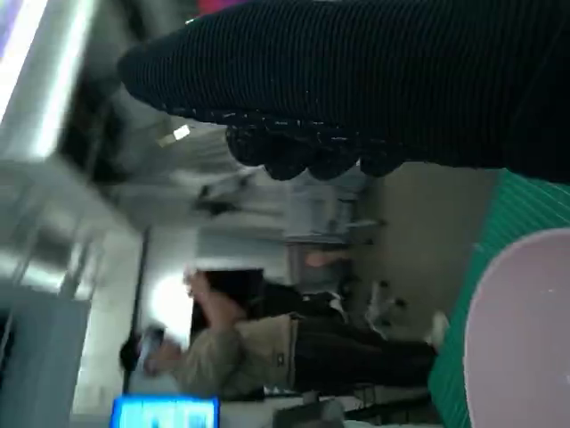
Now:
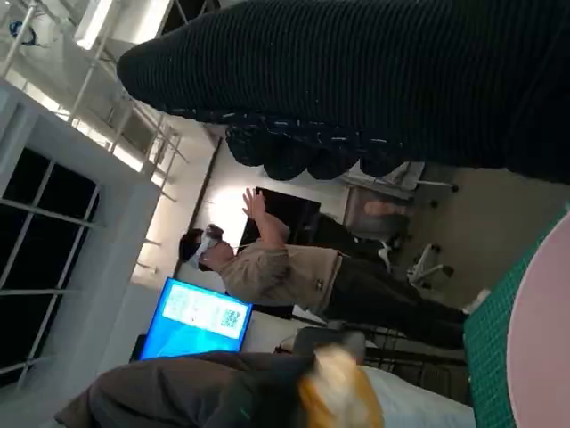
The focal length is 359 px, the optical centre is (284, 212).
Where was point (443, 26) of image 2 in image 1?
on the gripper
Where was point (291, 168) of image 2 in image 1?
on the gripper
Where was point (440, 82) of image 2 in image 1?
on the gripper
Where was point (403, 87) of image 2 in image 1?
on the gripper
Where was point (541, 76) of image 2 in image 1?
on the gripper
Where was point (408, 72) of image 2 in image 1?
on the gripper
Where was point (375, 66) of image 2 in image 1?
on the gripper
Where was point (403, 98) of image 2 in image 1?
on the gripper
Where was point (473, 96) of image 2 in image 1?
on the gripper
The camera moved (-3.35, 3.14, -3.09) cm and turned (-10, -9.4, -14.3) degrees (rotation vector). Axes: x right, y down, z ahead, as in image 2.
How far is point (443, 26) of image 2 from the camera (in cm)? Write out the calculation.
In image 1: it moves with the camera, so can't triangulate
Depth ≈ 7.8 cm
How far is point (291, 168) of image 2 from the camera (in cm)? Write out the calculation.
In image 1: it moves with the camera, so can't triangulate
Depth ≈ 14.8 cm
